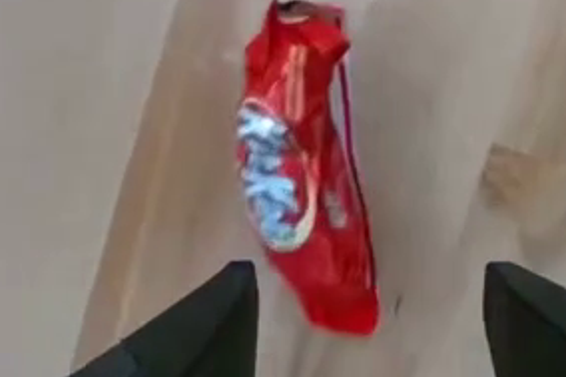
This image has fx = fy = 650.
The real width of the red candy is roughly 3 cm.
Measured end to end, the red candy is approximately 8 cm.
